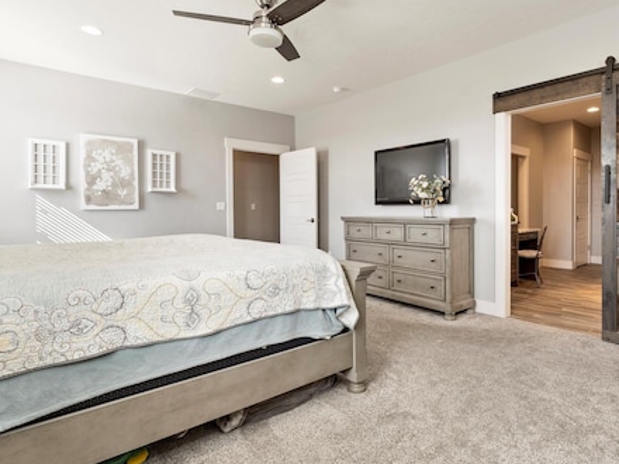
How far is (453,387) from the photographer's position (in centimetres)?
217

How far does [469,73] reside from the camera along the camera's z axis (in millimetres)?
3533

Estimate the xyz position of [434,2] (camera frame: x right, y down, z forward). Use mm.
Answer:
(899, -1659, 2535)

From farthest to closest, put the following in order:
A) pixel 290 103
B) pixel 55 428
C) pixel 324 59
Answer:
pixel 290 103 > pixel 324 59 > pixel 55 428

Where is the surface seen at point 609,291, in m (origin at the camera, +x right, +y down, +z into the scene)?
(2.28, 0.45, 2.67)

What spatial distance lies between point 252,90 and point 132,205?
6.45 ft

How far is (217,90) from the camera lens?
4.71m

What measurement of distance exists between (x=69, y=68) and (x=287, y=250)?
3.57 metres

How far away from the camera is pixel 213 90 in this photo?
471cm

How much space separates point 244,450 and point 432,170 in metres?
3.13

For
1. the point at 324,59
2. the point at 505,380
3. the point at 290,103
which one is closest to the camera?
the point at 505,380

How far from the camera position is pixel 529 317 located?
3428mm

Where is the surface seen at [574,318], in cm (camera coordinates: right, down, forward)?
(246, 80, 332)

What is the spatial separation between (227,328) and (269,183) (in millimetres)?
5419

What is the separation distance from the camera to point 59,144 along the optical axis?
4240 mm

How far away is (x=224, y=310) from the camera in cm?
175

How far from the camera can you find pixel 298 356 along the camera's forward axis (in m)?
1.98

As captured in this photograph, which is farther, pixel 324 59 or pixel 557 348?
pixel 324 59

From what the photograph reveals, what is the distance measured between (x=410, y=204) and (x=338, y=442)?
2970 mm

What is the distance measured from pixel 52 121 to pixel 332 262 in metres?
3.77

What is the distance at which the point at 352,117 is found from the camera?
4.98 meters

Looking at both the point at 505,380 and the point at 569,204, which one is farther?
the point at 569,204

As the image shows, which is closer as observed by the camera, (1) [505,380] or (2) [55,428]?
(2) [55,428]
